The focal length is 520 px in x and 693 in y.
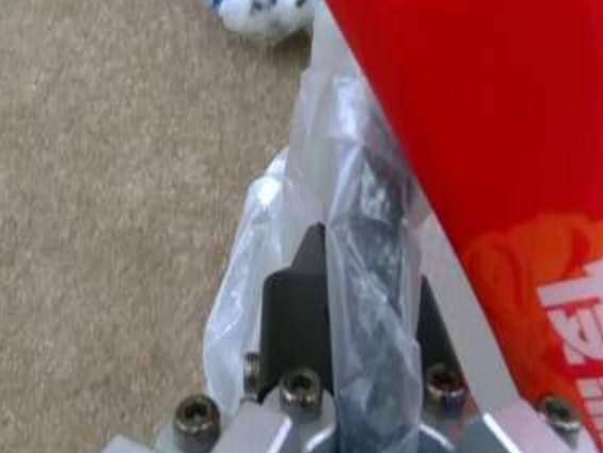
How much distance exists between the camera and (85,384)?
323 mm

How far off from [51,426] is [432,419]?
28.4 centimetres

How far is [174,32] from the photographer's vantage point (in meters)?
0.427

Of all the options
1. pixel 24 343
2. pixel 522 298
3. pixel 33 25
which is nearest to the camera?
pixel 522 298

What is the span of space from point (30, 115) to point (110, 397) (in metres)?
0.172

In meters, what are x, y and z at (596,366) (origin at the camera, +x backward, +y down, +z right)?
(-0.111, 0.023, 0.063)

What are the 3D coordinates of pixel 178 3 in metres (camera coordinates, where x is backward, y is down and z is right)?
(-0.438, -0.139, -0.103)

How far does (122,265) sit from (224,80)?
0.460 feet

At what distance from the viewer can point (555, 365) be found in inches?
4.54

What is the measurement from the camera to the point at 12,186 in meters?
0.359

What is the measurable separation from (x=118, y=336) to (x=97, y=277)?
0.115ft

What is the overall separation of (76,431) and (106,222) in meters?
0.109

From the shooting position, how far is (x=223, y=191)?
38.6cm

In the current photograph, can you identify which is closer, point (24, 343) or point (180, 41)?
point (24, 343)

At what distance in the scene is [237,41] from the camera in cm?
43.5

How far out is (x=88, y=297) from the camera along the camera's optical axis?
1.123 feet

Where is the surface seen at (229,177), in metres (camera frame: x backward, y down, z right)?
(-0.390, -0.027, -0.054)

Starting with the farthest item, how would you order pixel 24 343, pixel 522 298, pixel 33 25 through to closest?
pixel 33 25
pixel 24 343
pixel 522 298

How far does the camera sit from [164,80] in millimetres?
410

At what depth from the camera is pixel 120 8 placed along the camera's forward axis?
42.6 cm

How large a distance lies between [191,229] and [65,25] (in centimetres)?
16.7
